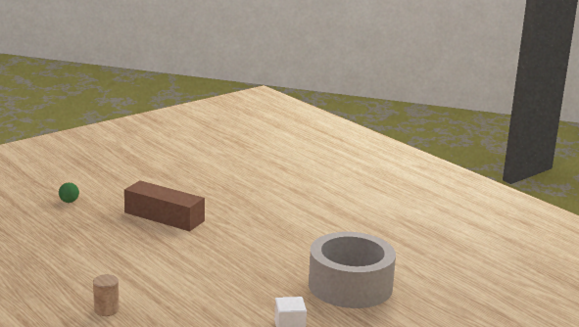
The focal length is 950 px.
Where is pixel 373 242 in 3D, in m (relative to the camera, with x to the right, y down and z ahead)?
(0.103, 0.096, 1.168)

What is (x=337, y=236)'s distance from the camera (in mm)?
1176

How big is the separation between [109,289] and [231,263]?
0.622ft

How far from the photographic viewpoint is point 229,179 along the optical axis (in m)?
1.44

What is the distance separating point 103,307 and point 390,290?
336 millimetres

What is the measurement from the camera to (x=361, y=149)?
157.7cm

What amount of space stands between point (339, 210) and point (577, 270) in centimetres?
33.1

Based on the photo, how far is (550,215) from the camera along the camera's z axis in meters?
1.37

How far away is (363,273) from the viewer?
3.600ft

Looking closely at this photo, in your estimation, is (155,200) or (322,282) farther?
(155,200)

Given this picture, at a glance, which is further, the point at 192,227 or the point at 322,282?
the point at 192,227

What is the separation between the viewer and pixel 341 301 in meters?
1.11

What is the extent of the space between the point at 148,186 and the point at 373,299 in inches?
14.94

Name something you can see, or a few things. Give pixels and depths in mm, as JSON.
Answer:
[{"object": "cylinder", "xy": [106, 295], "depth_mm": 1063}, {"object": "block", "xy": [165, 206], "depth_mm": 1282}]

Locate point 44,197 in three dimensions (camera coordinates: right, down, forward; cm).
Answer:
(-35.2, 4.9, 135.7)

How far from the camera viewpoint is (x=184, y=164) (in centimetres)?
148.6

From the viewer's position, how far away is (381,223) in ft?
4.34
